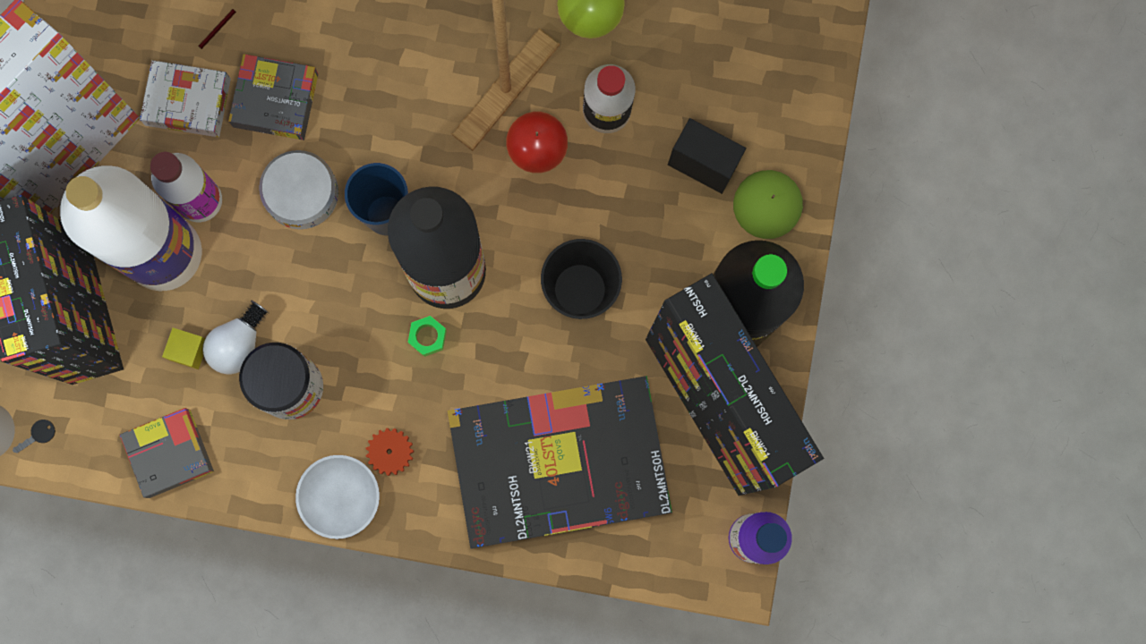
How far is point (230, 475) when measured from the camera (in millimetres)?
1733

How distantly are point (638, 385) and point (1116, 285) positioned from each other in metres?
1.178

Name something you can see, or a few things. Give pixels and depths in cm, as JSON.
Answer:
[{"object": "bulb", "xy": [233, 341], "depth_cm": 170.0}, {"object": "book", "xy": [559, 461], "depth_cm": 171.4}]

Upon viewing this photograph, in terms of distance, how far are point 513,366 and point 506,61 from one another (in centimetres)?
33.9

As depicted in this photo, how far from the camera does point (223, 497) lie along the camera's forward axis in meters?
1.729

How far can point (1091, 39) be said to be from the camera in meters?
2.622

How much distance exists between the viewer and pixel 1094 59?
8.589ft

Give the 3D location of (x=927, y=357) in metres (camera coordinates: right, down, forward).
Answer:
(0.575, 0.057, 2.543)

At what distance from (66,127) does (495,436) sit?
1.841 feet

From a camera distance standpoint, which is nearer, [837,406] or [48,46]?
[48,46]

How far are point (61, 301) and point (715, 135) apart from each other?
2.328ft

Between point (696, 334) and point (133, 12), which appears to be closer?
point (696, 334)

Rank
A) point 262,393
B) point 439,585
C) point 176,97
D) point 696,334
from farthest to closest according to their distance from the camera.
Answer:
1. point 439,585
2. point 176,97
3. point 262,393
4. point 696,334

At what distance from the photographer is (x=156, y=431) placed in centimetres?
171.0

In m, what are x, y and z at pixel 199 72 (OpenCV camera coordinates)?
(-0.422, -0.282, 1.768)

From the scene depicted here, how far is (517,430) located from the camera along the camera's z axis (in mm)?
1718

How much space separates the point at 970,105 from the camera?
260.3cm

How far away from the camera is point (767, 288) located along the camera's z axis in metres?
1.470
